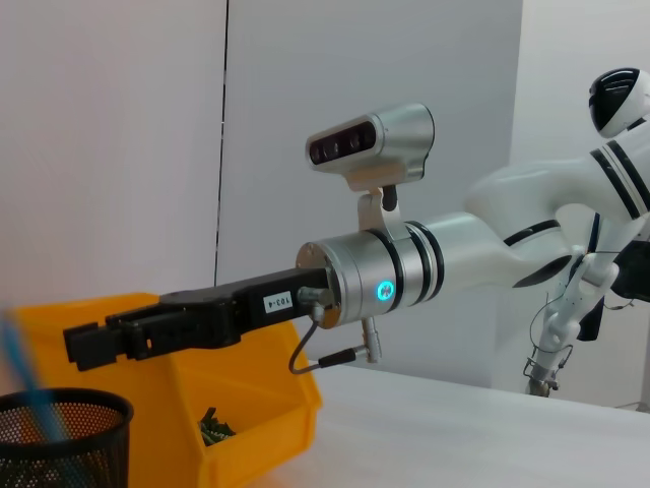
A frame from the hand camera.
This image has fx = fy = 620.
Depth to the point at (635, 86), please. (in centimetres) 187.4 cm.
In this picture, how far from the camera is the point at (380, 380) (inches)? 30.1 in.
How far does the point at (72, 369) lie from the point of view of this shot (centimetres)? 44.4 cm.
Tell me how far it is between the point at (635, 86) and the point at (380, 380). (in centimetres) 155.2 cm.
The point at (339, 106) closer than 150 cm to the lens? Yes.
